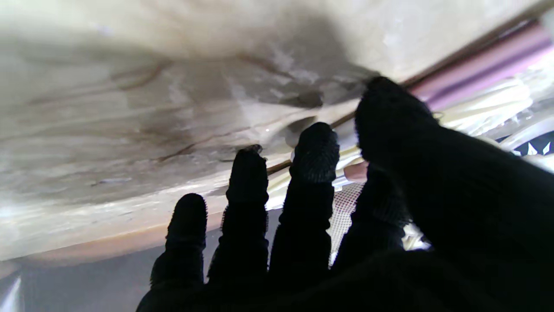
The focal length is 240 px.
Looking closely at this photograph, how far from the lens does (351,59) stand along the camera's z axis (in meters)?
0.063

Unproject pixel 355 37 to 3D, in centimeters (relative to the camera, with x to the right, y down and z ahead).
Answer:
(1.8, -2.7, 5.5)

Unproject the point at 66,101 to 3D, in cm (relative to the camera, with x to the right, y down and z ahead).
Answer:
(-4.6, -1.2, 5.1)

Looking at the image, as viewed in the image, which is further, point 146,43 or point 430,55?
point 430,55

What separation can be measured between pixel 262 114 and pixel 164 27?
0.155ft

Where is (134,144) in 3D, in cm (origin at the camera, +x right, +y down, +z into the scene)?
(-4.9, -0.3, 8.0)

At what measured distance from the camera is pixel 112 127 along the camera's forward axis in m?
0.066

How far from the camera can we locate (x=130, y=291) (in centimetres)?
36.6

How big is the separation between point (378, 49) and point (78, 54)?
0.215 ft

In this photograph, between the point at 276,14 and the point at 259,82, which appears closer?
the point at 276,14

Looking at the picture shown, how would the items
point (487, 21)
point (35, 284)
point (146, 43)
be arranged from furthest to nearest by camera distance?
point (35, 284) → point (487, 21) → point (146, 43)

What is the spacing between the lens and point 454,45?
2.75 inches

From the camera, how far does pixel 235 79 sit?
0.195 ft

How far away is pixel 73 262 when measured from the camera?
343mm

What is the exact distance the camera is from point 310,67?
2.45 inches

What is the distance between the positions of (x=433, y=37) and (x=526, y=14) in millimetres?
27

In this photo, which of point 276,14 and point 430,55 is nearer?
point 276,14

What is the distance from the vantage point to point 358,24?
0.166 ft

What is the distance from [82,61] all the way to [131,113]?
0.070ft

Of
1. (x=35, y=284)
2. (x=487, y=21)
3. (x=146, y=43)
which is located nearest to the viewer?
(x=146, y=43)

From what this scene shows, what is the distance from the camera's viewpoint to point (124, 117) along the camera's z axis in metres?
0.063

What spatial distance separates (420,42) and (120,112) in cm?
8.2

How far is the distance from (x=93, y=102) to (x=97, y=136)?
1.9cm
